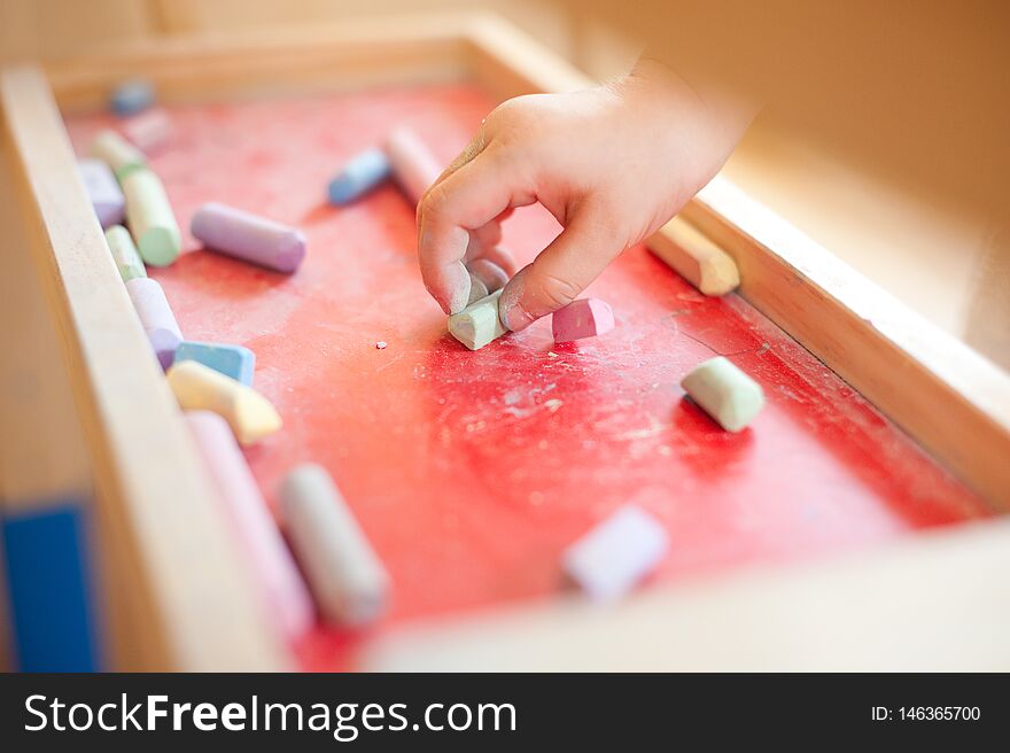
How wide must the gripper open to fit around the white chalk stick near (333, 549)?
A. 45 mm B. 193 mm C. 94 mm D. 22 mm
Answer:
D
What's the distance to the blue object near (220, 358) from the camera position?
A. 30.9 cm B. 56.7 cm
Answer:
B
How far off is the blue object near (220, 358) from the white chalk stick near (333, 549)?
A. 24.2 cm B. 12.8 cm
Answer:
B
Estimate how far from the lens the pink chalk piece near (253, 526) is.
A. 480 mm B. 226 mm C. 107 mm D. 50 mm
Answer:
A
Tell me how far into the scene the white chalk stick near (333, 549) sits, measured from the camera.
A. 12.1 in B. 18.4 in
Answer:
B
